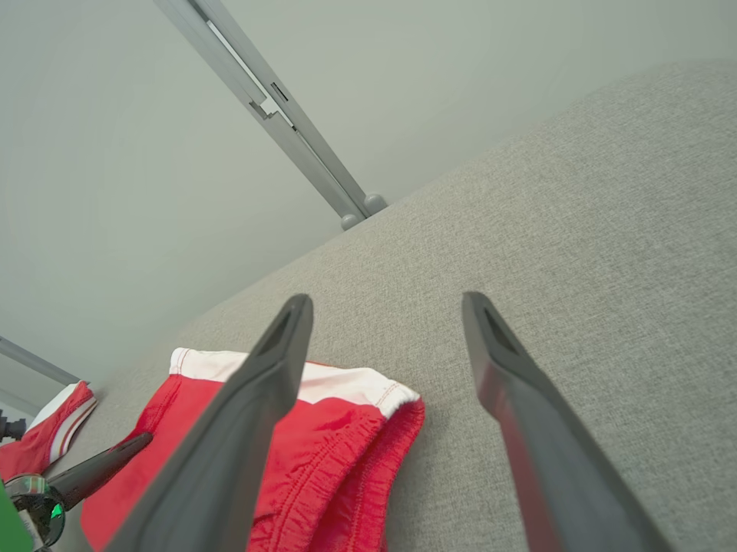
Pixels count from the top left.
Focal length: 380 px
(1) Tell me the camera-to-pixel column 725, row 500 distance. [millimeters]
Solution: about 119 mm
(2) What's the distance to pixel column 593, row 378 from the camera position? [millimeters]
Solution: about 168 mm
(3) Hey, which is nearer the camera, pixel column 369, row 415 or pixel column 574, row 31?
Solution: pixel column 369, row 415
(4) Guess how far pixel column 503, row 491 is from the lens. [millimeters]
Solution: about 160 mm
